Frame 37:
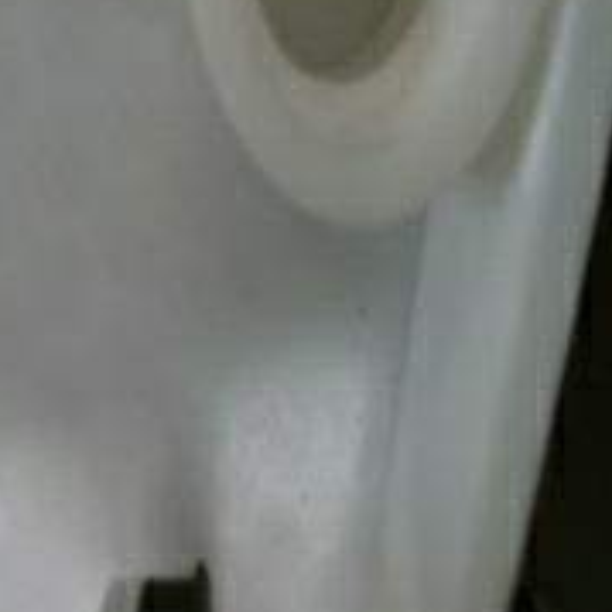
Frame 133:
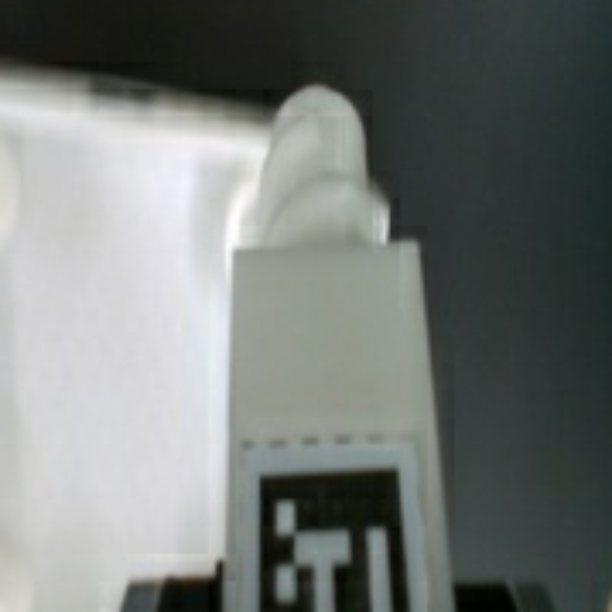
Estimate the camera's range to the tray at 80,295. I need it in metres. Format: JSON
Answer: {"result_m": 0.228}
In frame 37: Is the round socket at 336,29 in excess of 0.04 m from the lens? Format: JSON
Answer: {"result": true}
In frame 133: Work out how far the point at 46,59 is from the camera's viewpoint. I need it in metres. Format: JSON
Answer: {"result_m": 0.210}
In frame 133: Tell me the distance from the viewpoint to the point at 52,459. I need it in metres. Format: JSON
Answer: {"result_m": 0.240}
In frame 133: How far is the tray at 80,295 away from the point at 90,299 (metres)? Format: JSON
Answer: {"result_m": 0.004}
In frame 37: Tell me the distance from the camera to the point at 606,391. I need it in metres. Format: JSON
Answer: {"result_m": 0.091}
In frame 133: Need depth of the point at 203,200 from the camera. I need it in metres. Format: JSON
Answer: {"result_m": 0.226}
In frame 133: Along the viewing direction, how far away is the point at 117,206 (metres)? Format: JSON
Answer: {"result_m": 0.223}
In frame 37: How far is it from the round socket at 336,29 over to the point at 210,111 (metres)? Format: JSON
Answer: {"result_m": 0.018}
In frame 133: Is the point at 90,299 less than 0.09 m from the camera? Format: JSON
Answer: {"result": false}
